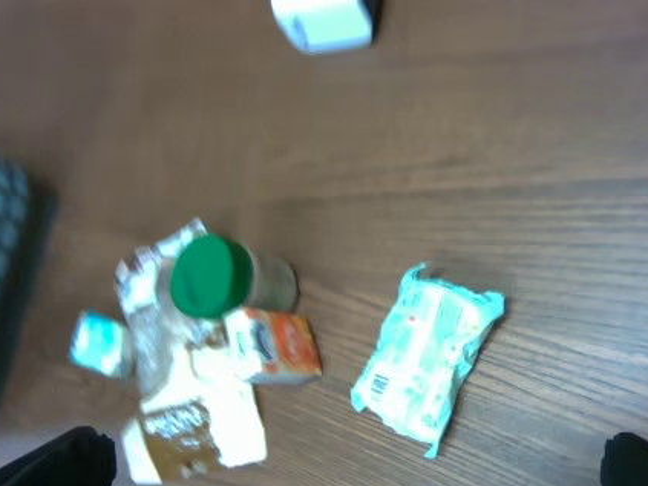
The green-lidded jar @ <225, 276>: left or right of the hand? That's left.
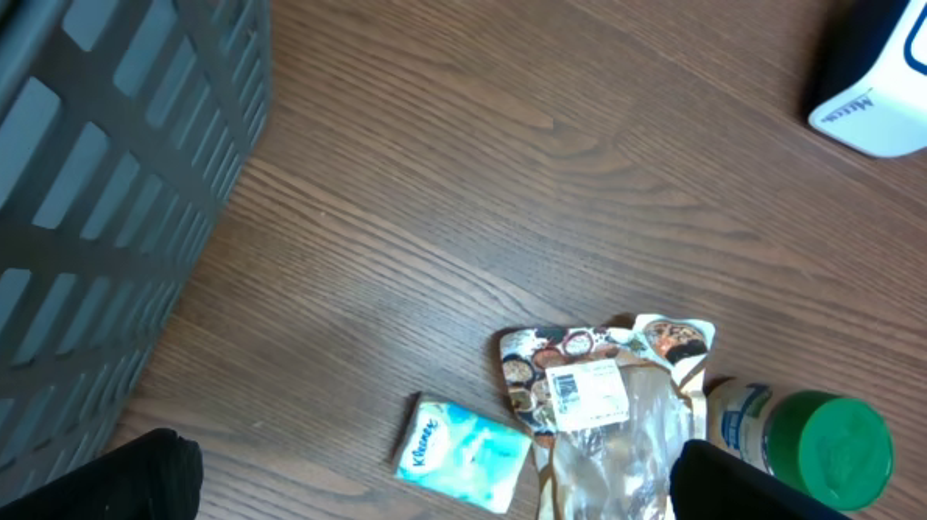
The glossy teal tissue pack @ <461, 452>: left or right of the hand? That's right.
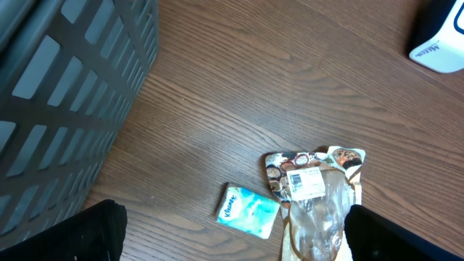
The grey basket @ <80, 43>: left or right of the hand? That's left.
